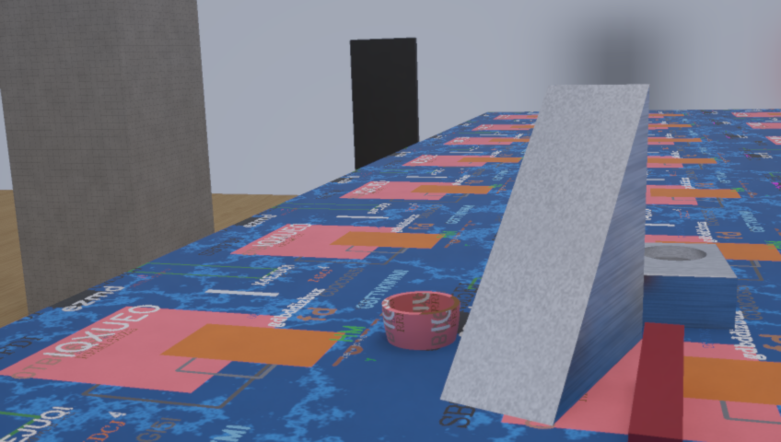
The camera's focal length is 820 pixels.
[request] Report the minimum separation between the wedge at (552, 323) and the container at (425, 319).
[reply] 0.022 m
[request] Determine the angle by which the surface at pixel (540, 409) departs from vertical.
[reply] 42 deg
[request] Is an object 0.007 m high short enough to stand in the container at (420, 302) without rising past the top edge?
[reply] yep
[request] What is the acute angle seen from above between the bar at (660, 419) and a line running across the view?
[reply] 71 deg
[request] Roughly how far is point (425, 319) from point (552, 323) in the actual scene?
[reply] 0.063 m
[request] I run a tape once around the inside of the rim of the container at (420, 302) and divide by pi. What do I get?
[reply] 0.028 m
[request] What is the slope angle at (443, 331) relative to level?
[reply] 82 deg
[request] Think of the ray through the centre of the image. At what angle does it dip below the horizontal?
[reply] 11 deg
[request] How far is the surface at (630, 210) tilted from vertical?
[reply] 0 deg
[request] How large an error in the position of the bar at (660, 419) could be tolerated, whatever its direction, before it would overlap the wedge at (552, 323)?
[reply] 0.013 m
